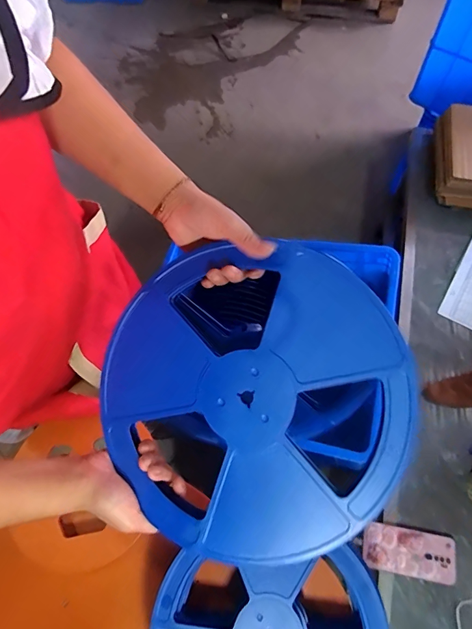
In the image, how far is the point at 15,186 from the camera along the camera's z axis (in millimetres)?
272

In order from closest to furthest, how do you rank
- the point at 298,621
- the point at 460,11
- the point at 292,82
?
the point at 298,621 → the point at 460,11 → the point at 292,82

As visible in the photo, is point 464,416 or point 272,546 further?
point 464,416

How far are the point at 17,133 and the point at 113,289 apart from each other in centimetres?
29.6

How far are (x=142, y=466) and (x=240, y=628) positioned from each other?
31.0 centimetres

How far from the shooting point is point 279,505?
0.40 m

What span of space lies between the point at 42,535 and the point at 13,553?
50 mm

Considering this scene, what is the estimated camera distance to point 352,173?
60.90 inches

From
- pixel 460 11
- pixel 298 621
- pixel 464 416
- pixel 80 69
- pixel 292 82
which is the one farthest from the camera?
pixel 292 82

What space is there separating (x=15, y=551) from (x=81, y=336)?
437 mm

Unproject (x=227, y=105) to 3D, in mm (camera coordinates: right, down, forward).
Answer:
(-36, -917, 1732)

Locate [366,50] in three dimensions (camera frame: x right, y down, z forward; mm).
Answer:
(609, -1236, 1845)

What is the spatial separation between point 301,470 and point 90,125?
0.40 metres

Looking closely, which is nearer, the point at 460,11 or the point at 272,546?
the point at 272,546

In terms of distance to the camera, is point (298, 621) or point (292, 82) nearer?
point (298, 621)

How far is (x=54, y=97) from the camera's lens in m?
0.29

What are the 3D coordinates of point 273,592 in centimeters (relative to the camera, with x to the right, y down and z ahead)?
(5.2, 38.9, 55.1)

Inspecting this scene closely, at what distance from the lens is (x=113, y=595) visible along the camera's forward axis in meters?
0.64

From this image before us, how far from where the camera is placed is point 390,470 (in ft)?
1.25

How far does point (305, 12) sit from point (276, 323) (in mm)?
2064

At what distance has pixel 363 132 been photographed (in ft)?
5.42

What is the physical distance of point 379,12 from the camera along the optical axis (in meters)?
1.81

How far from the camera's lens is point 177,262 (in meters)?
0.43
